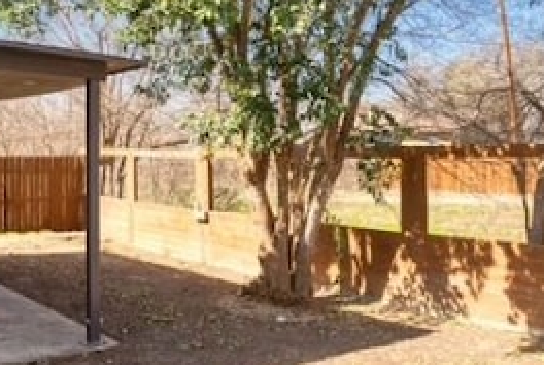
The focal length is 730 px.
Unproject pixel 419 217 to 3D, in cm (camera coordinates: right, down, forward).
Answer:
(148, 34, 737)

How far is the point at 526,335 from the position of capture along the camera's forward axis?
6.43m

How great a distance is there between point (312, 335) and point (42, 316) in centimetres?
259

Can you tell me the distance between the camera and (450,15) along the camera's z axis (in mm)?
7691

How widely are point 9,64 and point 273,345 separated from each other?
3.09 meters

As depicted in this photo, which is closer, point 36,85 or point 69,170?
point 36,85

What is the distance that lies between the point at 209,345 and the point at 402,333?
5.65ft

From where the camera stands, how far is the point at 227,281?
911cm

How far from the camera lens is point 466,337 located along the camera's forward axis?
6.43m

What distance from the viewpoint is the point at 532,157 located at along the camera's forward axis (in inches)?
251

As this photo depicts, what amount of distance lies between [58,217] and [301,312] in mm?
7937

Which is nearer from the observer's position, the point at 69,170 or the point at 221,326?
the point at 221,326

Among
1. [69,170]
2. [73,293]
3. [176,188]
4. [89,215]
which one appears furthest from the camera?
[69,170]

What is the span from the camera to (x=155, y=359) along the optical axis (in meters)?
5.74

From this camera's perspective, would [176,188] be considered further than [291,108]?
Yes

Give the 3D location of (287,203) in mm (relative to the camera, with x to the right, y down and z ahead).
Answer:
(161, 207, 7692)

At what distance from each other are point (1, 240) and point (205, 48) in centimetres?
713

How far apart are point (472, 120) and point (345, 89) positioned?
159 cm

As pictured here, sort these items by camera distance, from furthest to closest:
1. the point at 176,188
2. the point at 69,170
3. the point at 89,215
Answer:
the point at 69,170 > the point at 176,188 > the point at 89,215

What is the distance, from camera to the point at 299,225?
7.76m

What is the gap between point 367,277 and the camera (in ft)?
26.1

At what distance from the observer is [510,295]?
21.6ft

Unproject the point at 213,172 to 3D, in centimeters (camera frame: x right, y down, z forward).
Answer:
(-82, -15, 1018)
